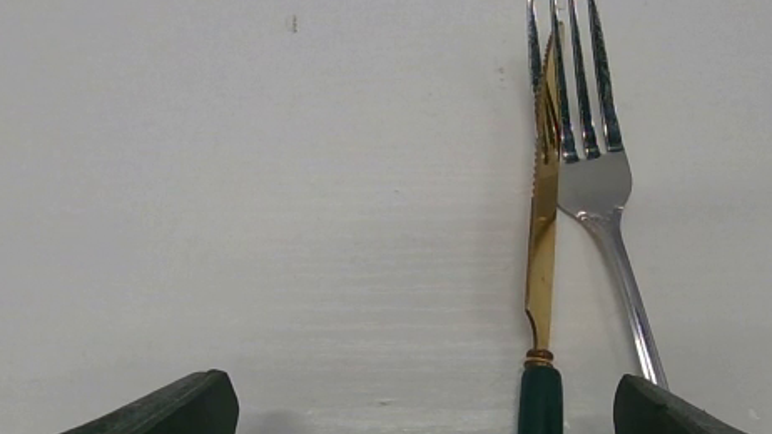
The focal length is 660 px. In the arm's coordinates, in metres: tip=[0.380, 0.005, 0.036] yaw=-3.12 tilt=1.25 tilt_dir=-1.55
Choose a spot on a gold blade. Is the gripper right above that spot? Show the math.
Gold blade: at (547, 114)
Spot straight below the gripper: (416, 406)
Gap right in the picture ≈ 0.040 m
Gap up in the picture ≈ 0.091 m
Picture right, in the arm's axes = (cos(yaw), sin(yaw)) = (cos(-3.12), sin(-3.12)) = (-1.000, -0.022)
Picture up, in the arm's axes = (-sin(yaw), cos(yaw)) = (0.022, -1.000)
Move = gap right × picture right + gap up × picture up = 0.040 × (-1.000, -0.022) + 0.091 × (0.022, -1.000) = (-0.038, -0.092) m
New position = tip + move = (0.380, 0.005) + (-0.038, -0.092) = (0.342, -0.087) m
Length of the move = √((-0.038)² + (-0.092)²) = 0.100 m
Lined up (within 0.02 m)? 0.100 ≥ 0.02, so no
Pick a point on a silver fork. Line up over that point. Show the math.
Silver fork: at (595, 181)
Spot straight below the gripper: (416, 406)
Gap right in the picture ≈ 0.053 m
Gap up in the picture ≈ 0.068 m
Picture right, in the arm's axes = (cos(yaw), sin(yaw)) = (cos(-3.12), sin(-3.12)) = (-1.000, -0.022)
Picture up, in the arm's axes = (-sin(yaw), cos(yaw)) = (0.022, -1.000)
Move = gap right × picture right + gap up × picture up = 0.053 × (-1.000, -0.022) + 0.068 × (0.022, -1.000) = (-0.052, -0.069) m
New position = tip + move = (0.380, 0.005) + (-0.052, -0.069) = (0.328, -0.064) m
Length of the move = √((-0.052)² + (-0.069)²) = 0.086 m
Lined up before moving (within 0.02 m)? 0.086 ≥ 0.02, so no
